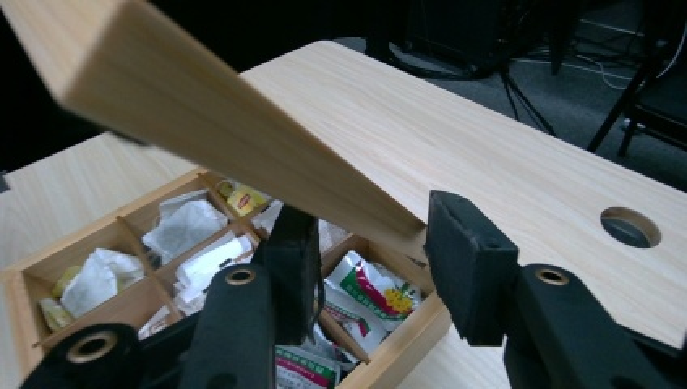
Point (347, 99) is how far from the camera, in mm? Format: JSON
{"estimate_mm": 510}

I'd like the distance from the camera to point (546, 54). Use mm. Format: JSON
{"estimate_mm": 1834}

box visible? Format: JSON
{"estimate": true}

